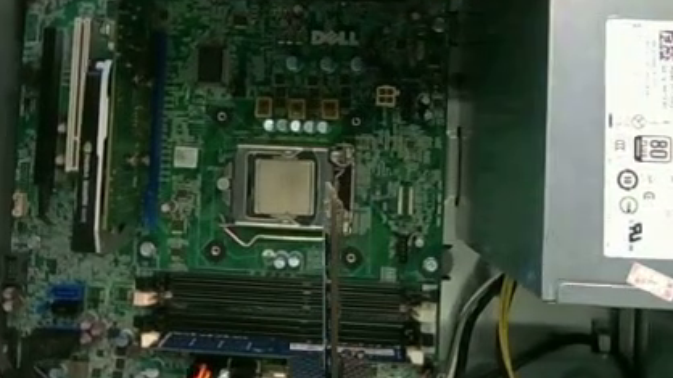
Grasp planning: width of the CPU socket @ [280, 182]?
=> About 49 mm
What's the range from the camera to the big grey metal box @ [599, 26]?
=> About 209 mm
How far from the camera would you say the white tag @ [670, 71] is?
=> About 207 mm
